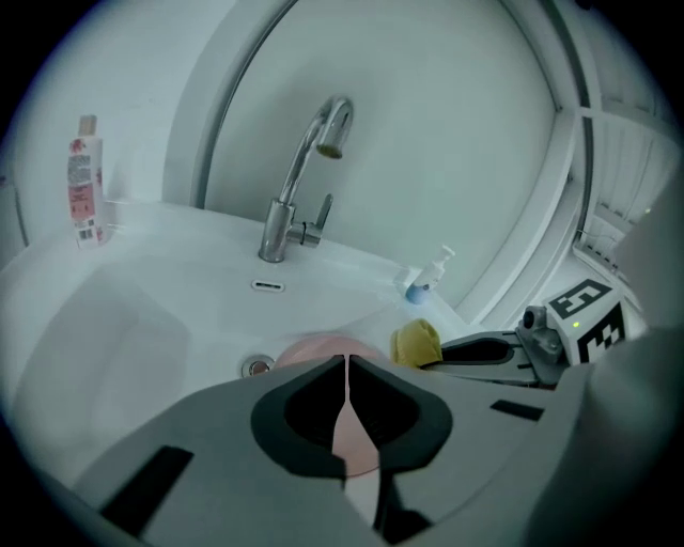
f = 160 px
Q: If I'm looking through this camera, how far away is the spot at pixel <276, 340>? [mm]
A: The spot at pixel <276, 340> sits about 295 mm away.
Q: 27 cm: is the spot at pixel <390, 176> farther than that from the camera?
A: yes
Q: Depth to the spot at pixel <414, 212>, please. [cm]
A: It's roughly 54.5 cm from the lens.
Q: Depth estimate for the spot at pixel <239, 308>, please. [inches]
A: Roughly 10.0 in from the viewpoint.
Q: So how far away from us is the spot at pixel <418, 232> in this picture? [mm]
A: It's 601 mm away.
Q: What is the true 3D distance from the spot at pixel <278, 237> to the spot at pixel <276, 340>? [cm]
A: 19.8 cm
